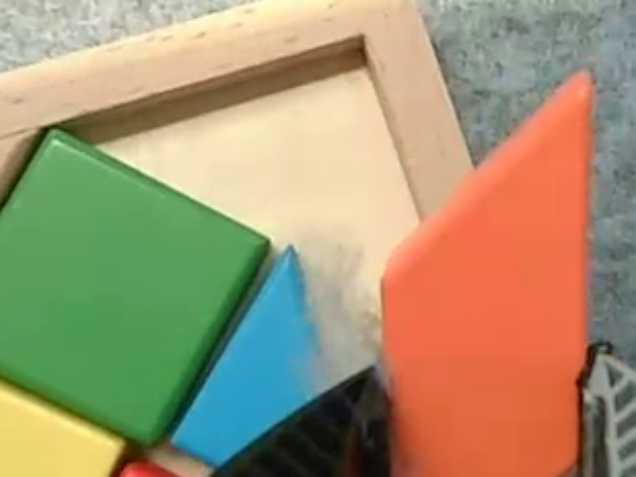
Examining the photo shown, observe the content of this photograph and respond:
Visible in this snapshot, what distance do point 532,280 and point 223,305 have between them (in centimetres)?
4.7

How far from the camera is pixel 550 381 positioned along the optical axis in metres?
0.117

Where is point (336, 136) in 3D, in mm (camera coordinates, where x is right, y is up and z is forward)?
(3, 16, 150)

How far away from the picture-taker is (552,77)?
15.2cm

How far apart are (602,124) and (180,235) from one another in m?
0.071

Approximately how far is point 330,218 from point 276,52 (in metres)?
0.027

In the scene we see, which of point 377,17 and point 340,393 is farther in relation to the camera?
point 377,17

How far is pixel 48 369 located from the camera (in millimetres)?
139

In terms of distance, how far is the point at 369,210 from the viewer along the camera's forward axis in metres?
0.148

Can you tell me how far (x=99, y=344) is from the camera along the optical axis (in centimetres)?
13.9

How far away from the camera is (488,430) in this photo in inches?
4.80

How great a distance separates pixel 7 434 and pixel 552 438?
0.076 metres

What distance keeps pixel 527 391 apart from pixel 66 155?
7.4cm

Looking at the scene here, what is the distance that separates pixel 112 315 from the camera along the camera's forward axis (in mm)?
140

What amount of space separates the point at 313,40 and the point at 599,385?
0.068 m

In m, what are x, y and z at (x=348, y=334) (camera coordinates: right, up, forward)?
(0.005, -0.015, 0.147)

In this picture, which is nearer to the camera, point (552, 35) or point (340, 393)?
point (340, 393)

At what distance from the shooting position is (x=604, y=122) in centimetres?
15.2

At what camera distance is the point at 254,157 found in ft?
0.491

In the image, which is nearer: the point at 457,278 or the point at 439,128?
the point at 457,278

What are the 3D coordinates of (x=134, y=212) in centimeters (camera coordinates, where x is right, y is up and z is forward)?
(-2.6, 0.4, 14.1)
